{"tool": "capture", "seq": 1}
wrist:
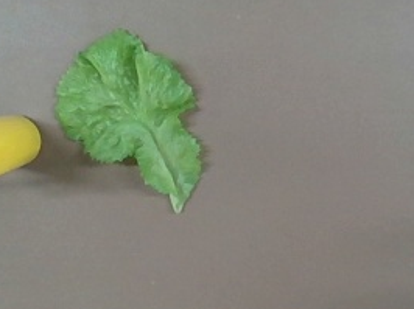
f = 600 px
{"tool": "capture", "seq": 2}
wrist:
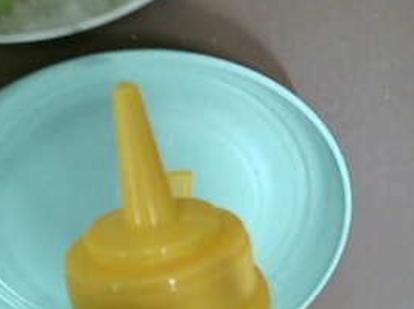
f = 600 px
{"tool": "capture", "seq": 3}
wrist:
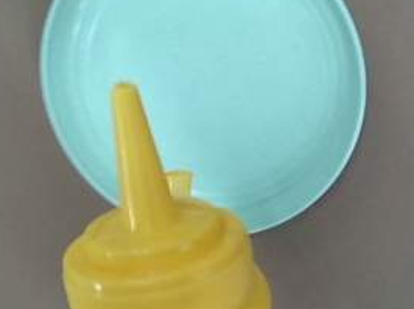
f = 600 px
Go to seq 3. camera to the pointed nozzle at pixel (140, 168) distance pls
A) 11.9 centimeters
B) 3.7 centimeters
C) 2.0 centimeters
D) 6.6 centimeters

A) 11.9 centimeters

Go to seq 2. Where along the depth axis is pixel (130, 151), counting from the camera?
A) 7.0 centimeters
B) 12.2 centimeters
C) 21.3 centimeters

B) 12.2 centimeters

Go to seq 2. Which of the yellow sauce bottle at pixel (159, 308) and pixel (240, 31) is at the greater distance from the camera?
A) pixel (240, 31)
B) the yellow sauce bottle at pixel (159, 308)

A) pixel (240, 31)

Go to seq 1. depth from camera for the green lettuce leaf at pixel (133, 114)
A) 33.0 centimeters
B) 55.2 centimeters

B) 55.2 centimeters

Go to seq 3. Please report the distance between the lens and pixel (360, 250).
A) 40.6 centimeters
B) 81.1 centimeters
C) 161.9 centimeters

A) 40.6 centimeters

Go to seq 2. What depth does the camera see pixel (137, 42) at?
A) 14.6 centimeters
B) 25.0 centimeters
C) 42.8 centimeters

B) 25.0 centimeters

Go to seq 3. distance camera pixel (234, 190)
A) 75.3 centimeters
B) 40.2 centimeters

B) 40.2 centimeters

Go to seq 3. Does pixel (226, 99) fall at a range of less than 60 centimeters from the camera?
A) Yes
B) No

A) Yes

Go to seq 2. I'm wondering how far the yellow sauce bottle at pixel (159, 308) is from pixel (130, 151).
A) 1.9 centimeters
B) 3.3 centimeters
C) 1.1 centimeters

B) 3.3 centimeters

